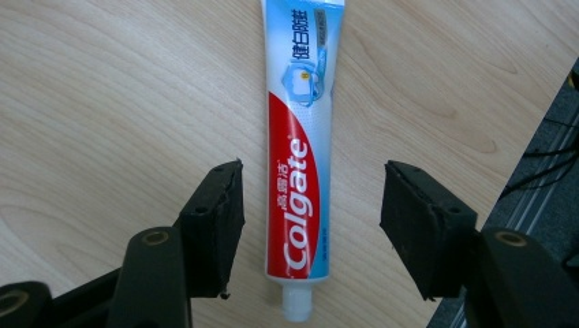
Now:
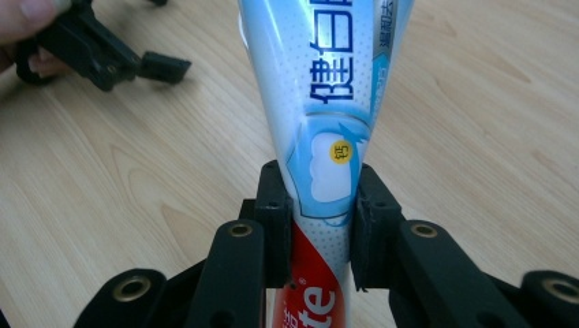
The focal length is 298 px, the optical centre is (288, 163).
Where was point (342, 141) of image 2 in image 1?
moved
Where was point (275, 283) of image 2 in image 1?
on the gripper
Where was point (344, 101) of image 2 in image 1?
moved
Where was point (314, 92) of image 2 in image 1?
moved
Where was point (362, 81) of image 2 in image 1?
moved
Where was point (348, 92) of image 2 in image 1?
moved
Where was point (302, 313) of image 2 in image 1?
moved
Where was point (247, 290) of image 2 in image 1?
on the gripper
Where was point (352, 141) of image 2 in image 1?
moved
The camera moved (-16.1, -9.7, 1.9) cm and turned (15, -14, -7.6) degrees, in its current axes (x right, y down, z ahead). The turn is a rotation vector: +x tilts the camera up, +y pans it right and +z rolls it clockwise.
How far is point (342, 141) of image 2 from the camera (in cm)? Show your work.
Match in image 1: it moved, so can't triangulate
Depth ≈ 7.6 cm
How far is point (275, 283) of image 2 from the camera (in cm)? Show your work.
Match in image 1: it moves with the camera, so can't triangulate
Depth ≈ 8.1 cm
